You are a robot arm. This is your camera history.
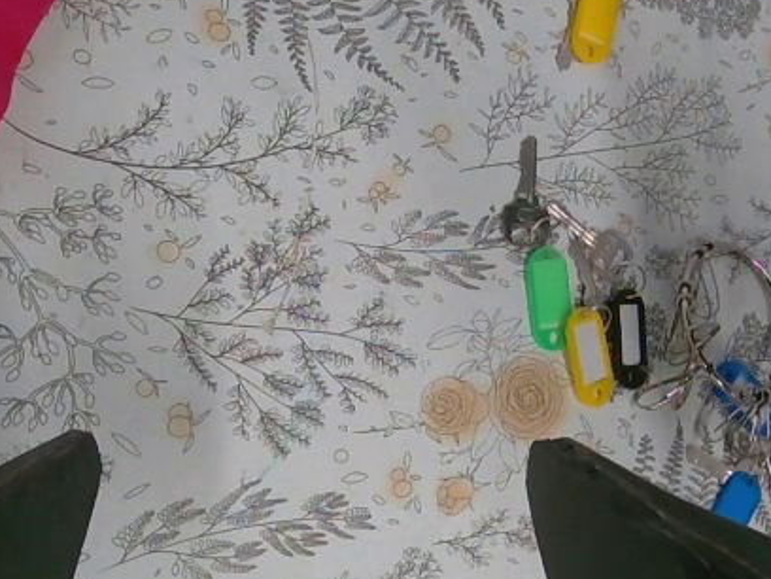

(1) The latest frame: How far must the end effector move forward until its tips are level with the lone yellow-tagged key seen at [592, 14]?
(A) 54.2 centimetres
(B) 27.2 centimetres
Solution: B
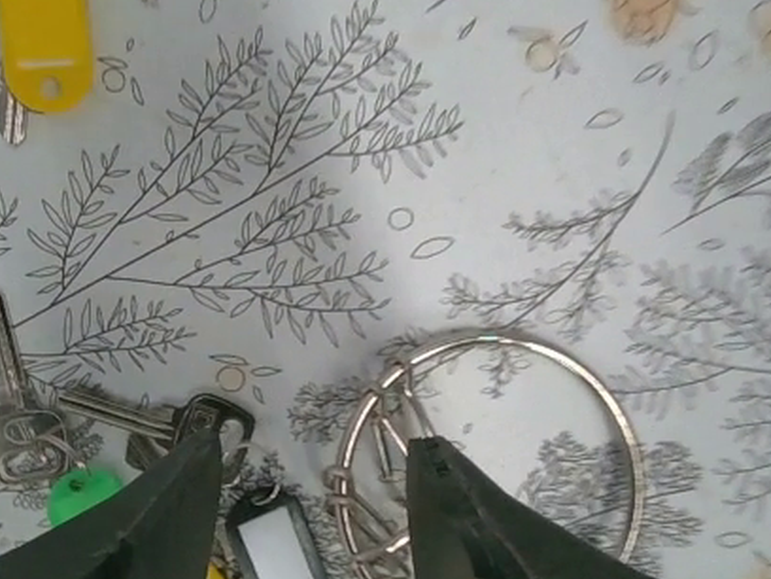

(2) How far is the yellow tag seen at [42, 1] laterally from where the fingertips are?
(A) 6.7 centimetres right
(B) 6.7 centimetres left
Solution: B
